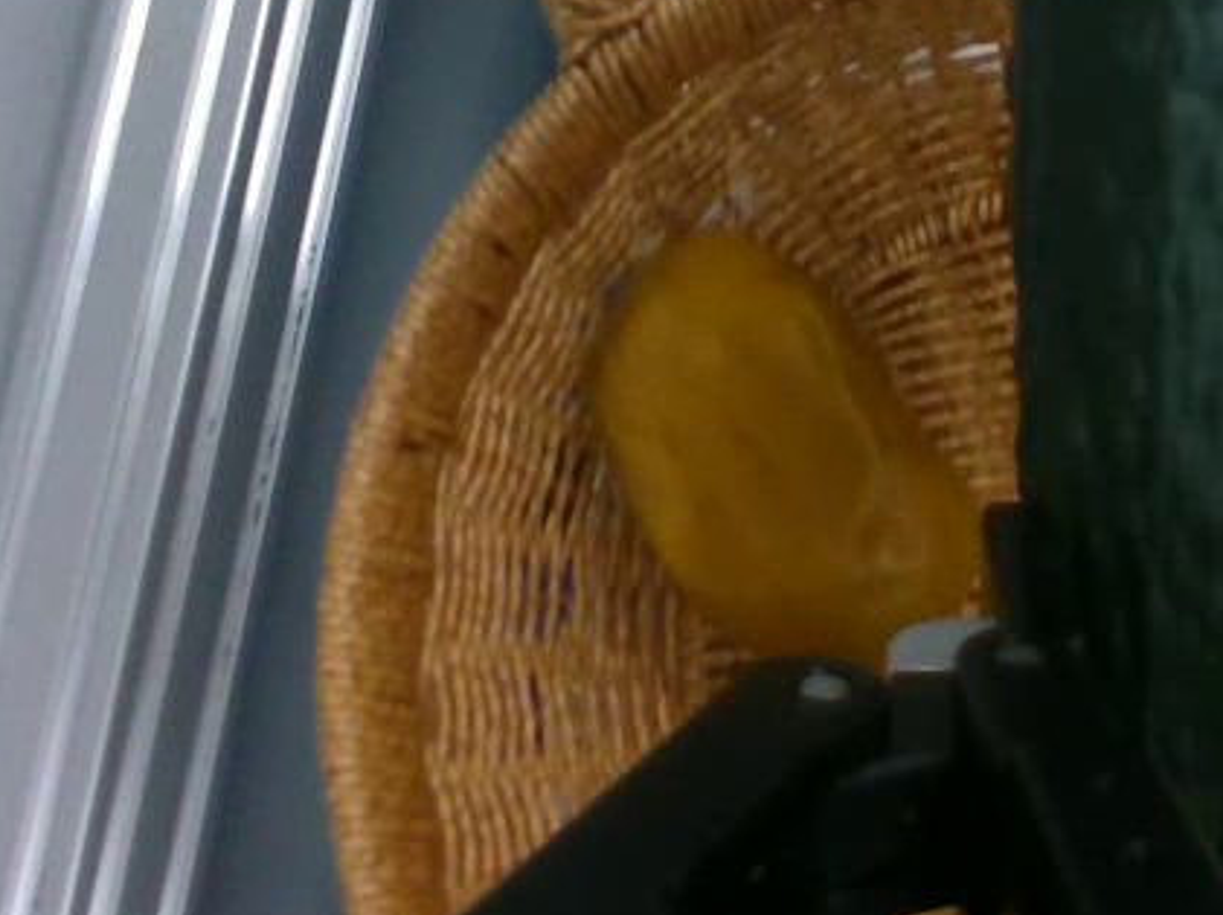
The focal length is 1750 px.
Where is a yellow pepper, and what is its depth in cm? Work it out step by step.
Position in the image: (771, 451)
Edge pixels: (651, 549), (885, 373)
Size in the image = sqrt((885 - 651)^2 + (549 - 373)^2) = 293 px
Physical size: about 5.7 cm
Depth = focal length * physical size / size in the image = 1750 * 5.7 / 293 = 34.0 cm
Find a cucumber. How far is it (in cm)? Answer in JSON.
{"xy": [1186, 108], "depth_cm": 14.6}
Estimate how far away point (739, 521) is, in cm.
33.6
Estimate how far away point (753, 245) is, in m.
0.352
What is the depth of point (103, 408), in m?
0.381
